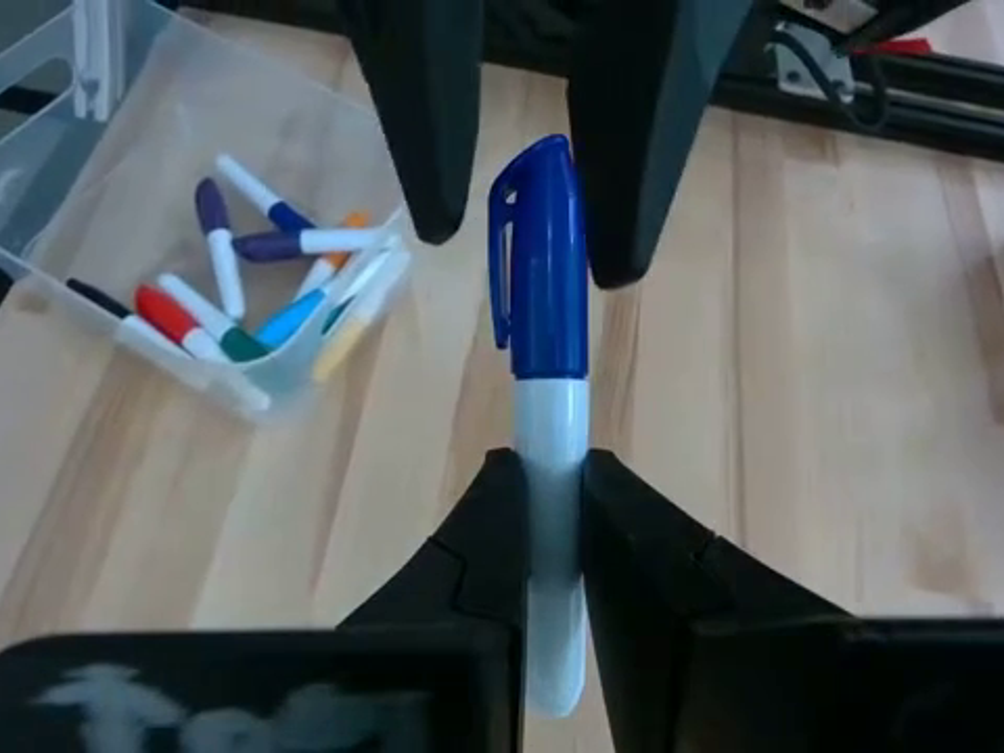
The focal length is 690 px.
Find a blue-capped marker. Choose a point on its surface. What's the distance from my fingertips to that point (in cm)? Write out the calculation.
Where the fingertips would meet: pixel (564, 489), depth ≈ 10.9 cm
Blue-capped marker: pixel (536, 291), depth ≈ 10.4 cm
Forward = object depth − fingertip depth = 10.4 − 10.9 = -0.5 cm
Right of the fingertips ≈ -0.5 cm
Down from the fingertips ≈ -3.1 cm
Distance = √(forward² + right² + down²) = √((-0.5)² + (-0.5)² + (-3.1)²) = 3.2 cm
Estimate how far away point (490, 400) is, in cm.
33.7
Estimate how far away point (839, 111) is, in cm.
44.1
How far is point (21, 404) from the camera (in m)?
0.310
